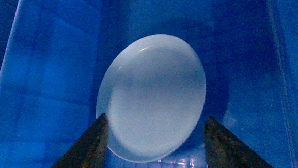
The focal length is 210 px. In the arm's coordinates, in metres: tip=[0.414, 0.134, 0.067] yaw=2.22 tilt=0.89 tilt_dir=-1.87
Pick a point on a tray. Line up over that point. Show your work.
Tray: pixel (151, 97)
Spot straight below the gripper: (234, 113)
Gap right in the picture: about -0.118 m
Gap up in the picture: about 0.021 m
Picture right, in the arm's axes = (cos(yaw), sin(yaw)) = (cos(2.22), sin(2.22)) = (-0.605, 0.797)
Picture up, in the arm's axes = (-sin(yaw), cos(yaw)) = (-0.797, -0.605)
Move = gap right * picture right + gap up * picture up = -0.118 * (-0.605, 0.797) + 0.021 * (-0.797, -0.605) = (0.055, -0.107) m
Target = tip + move = (0.414, 0.134) + (0.055, -0.107) = (0.469, 0.027) m
Distance to move = sqrt(0.055^2 + (-0.107)^2) = 0.120 m
Lined up to begin with (within 0.02 m)? 0.120 >= 0.02, so no
